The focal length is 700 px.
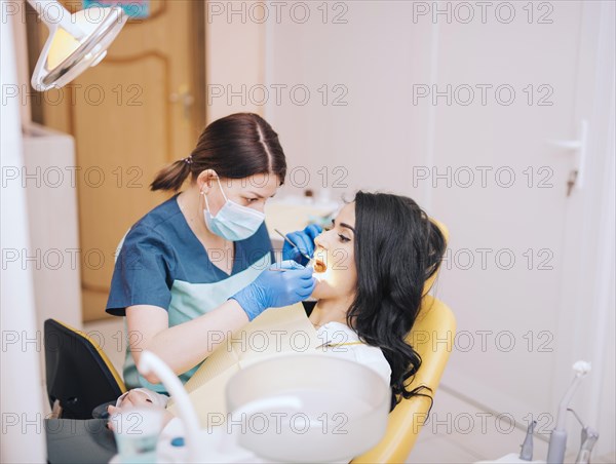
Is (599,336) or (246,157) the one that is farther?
(599,336)

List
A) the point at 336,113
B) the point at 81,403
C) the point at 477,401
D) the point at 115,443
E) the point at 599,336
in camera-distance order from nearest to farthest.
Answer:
the point at 115,443 < the point at 81,403 < the point at 599,336 < the point at 477,401 < the point at 336,113

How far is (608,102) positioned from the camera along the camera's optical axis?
2160 mm

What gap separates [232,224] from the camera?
1740 millimetres

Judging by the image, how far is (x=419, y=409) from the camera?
4.69ft

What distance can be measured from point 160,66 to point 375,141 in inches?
45.5

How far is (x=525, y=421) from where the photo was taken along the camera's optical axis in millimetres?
2523

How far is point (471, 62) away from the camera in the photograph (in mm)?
2590

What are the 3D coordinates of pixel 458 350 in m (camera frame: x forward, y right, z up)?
(2.82, 0.60, -0.48)

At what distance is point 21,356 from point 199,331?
50cm

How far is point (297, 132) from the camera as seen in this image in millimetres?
3529

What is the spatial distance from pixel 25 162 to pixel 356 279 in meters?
1.63

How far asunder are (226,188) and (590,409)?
1429 mm

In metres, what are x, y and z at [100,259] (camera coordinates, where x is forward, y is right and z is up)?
(3.47, -1.02, -0.13)

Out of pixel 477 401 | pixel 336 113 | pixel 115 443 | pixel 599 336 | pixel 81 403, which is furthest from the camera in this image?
pixel 336 113

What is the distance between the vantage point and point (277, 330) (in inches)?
67.5

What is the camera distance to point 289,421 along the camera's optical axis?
1.05 meters

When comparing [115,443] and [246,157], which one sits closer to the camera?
[115,443]

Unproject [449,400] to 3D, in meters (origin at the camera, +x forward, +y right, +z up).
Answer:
(2.77, 0.55, -0.66)

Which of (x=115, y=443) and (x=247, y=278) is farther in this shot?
(x=247, y=278)

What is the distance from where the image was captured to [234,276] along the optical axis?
5.88 ft

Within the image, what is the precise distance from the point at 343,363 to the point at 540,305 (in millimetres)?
1547

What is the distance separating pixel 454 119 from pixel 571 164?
533 mm
